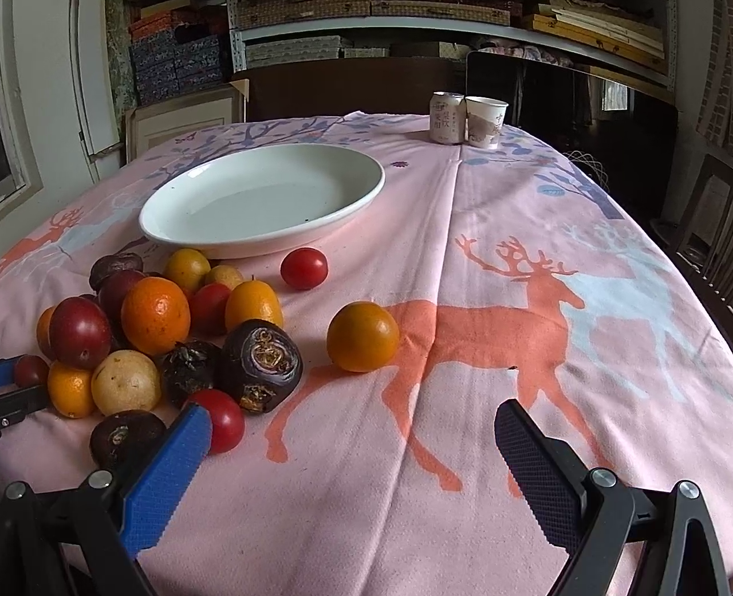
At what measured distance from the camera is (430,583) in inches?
3.77

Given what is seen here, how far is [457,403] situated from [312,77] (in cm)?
140.0

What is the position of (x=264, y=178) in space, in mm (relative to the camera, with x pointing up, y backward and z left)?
(151, -414, 128)

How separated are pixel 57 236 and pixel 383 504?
0.54 meters

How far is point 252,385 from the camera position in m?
0.16

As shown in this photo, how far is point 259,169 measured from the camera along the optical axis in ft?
1.39

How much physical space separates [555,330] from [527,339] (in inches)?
0.96

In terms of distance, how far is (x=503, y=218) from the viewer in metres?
0.33

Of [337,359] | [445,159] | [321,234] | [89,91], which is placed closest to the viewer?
[337,359]

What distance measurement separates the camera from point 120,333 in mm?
176

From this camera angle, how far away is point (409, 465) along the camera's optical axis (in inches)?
5.50

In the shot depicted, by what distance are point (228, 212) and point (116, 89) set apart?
161.2 cm

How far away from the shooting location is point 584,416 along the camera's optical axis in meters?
0.15

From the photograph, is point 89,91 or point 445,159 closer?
point 445,159

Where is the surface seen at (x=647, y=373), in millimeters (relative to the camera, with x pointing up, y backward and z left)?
(-47, -168, -180)

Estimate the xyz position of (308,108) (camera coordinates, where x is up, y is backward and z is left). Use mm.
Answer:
(756, -1250, 224)

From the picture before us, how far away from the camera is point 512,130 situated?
2.109 feet

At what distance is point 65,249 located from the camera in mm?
329

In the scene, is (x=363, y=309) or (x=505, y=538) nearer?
(x=505, y=538)

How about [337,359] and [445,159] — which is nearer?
[337,359]

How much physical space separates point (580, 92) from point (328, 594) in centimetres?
149.9

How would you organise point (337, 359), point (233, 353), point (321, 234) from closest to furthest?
point (233, 353), point (337, 359), point (321, 234)

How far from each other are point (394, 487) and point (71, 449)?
0.17 meters
